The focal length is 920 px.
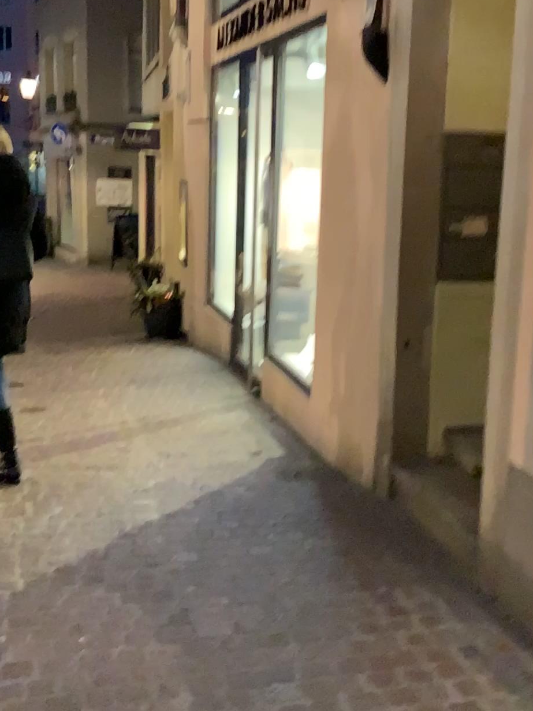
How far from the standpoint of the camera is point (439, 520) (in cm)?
369

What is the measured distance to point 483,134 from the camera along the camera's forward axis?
391 cm

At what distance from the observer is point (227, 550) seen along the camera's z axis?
3.57 meters

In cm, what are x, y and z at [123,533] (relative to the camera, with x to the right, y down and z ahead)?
(-58, 72, 377)

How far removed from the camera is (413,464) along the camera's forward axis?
4341mm

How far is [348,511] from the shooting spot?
13.2 ft

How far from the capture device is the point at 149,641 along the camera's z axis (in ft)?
9.35

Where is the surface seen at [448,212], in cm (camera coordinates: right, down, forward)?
(82, -64, 408)

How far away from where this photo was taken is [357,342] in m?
4.54

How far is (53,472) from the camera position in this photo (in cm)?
458

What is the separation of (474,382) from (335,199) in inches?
48.9

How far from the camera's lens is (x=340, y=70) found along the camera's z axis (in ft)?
15.0

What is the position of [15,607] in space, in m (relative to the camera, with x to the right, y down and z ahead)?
(-0.83, 0.84, 3.11)
